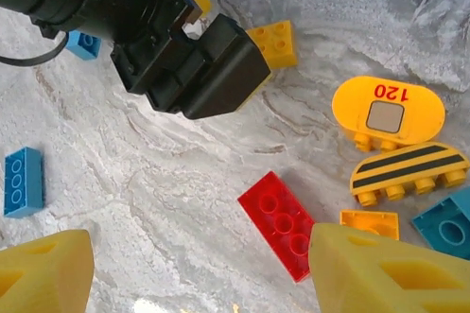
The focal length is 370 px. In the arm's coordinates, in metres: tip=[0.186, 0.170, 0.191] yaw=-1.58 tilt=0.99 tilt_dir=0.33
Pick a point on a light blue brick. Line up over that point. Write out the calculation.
Light blue brick: pixel (84, 45)
Spot straight below the gripper: (325, 267)
Error right in the image: about -0.212 m
Error up in the image: about 0.227 m
Image right, in the arm's axes = (cos(yaw), sin(yaw)) = (cos(-1.58), sin(-1.58)) = (-0.009, -1.000)
Image up, in the arm's axes = (-sin(yaw), cos(yaw)) = (1.000, -0.009)
Move = error right * image right + error up * image up = -0.212 * (-0.009, -1.000) + 0.227 * (1.000, -0.009) = (0.229, 0.210) m
Goal = tip + move = (0.186, 0.170) + (0.229, 0.210) = (0.415, 0.380) m
Distance to move = sqrt(0.229^2 + 0.210^2) = 0.311 m
Lined up already (within 0.02 m)? 0.311 >= 0.02, so no
